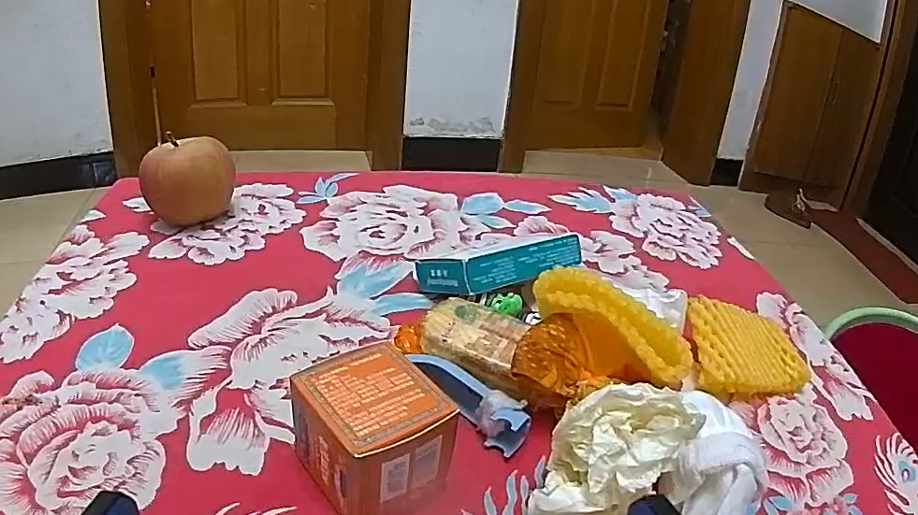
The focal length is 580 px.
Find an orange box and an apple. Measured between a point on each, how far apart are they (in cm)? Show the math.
Orange box: at (375, 432), depth ≈ 19.0 cm
Apple: at (183, 175), depth ≈ 36.7 cm
Offset in the image plane ≈ 19.5 cm
Depth offset = 36.7 − 19.0 = 17.7 cm
Straight-line distance = √(offset in the image plane² + depth offset²) = √(19.5² + 17.7²) = 26.3 cm
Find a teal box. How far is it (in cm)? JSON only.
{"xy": [521, 259], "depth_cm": 31.2}
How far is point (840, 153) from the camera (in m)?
2.035
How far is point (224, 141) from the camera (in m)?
2.016
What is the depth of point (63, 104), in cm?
159.5
